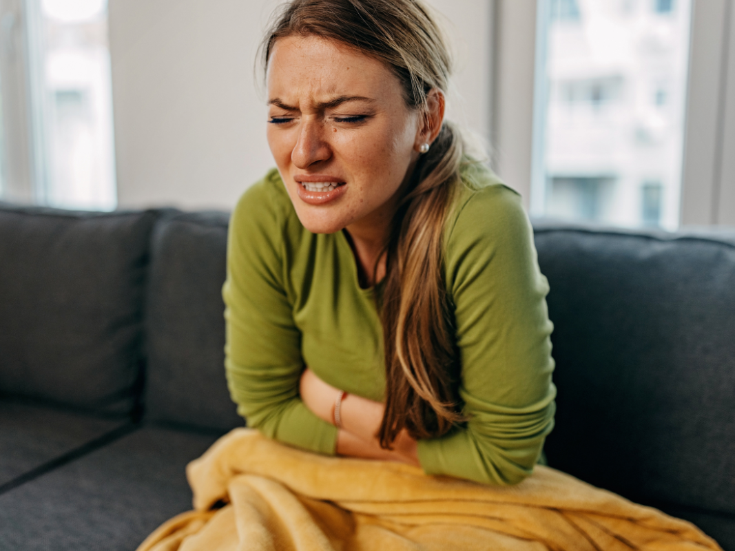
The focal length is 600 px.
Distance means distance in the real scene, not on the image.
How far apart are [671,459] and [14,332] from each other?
1322 millimetres

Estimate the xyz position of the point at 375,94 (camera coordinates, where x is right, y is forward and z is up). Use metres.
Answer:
(0.01, 0.72, 0.22)

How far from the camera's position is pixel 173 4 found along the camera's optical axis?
5.99ft

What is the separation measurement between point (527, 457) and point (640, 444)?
26cm

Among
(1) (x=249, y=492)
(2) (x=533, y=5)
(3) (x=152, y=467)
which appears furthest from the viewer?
(2) (x=533, y=5)

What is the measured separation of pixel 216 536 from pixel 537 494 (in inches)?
17.6

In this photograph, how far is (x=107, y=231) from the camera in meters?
1.34

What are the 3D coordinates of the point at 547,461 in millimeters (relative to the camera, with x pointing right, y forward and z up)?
(317, 1041, -326)

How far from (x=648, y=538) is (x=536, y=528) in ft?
0.54

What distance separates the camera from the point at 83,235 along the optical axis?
4.40ft

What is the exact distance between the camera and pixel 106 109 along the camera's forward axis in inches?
90.2

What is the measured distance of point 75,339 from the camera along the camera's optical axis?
4.28ft

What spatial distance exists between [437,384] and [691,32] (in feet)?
3.40

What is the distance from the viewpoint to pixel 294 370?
96 centimetres

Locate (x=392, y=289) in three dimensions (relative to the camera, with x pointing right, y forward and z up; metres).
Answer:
(0.04, 0.86, -0.02)

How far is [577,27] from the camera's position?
1.49m

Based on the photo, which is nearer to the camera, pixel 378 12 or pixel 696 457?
pixel 378 12

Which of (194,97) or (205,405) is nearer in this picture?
(205,405)

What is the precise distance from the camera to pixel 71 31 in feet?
7.41

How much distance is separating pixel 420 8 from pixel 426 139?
17 centimetres

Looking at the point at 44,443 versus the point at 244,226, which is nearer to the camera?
the point at 244,226

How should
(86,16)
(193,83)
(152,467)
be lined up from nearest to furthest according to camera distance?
(152,467), (193,83), (86,16)

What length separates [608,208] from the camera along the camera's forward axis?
160cm
